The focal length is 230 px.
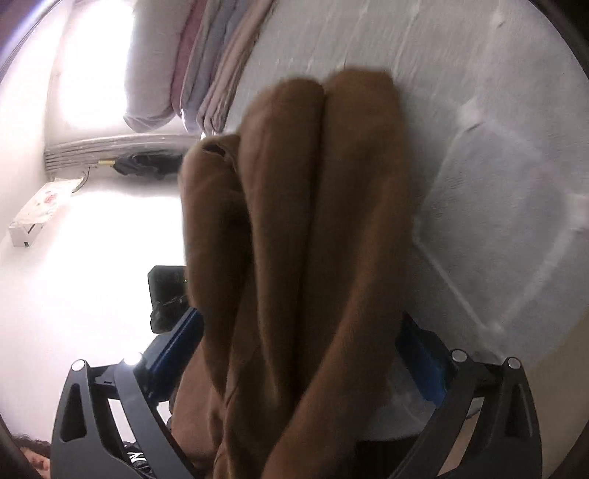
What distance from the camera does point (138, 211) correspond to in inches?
66.86

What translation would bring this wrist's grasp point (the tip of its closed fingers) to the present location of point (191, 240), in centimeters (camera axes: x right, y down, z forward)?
(-6.6, -4.1, 0.4)

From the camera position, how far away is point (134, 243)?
1.463 meters

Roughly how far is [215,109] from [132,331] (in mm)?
1226

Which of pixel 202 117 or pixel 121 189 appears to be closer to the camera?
pixel 202 117

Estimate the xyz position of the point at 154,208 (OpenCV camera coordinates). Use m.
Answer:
(-1.305, -0.364, 1.790)

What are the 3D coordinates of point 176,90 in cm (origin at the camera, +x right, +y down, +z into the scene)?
(-38.2, -50.8, 52.3)

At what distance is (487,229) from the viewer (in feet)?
0.276

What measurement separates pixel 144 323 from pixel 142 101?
3.828 ft

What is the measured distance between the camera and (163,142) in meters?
1.827

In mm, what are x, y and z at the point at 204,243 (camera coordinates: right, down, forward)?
(-56, -3, 132)

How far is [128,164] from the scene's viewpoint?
181.5 cm

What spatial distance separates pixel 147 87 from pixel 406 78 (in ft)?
2.431

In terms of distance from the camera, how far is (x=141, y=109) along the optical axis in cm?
52.0

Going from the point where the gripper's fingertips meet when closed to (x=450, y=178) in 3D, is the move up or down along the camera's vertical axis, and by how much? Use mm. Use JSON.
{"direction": "up", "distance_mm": 76}

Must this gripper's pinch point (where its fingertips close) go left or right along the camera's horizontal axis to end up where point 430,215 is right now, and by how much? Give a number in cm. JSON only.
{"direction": "right", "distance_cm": 7.9}

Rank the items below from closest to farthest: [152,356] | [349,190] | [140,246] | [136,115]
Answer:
[152,356]
[349,190]
[136,115]
[140,246]

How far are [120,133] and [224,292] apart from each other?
258.3cm

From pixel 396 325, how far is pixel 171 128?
2.446 metres

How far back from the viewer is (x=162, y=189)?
1995mm

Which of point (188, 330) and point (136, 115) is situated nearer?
point (188, 330)

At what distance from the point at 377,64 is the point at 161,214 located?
2094mm

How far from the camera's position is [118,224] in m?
1.500

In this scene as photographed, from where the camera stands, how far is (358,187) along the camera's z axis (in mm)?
96

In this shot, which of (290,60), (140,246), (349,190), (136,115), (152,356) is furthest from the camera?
(140,246)

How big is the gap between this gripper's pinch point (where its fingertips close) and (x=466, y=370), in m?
0.096

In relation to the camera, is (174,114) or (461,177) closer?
(461,177)
